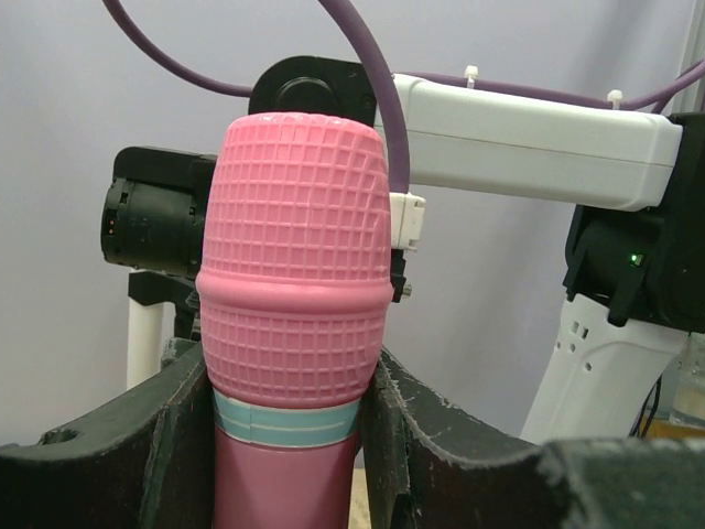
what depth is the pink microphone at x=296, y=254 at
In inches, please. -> 3.8
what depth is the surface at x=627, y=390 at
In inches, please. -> 13.3
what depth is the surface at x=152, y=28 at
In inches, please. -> 20.7
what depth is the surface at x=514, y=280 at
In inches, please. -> 25.2
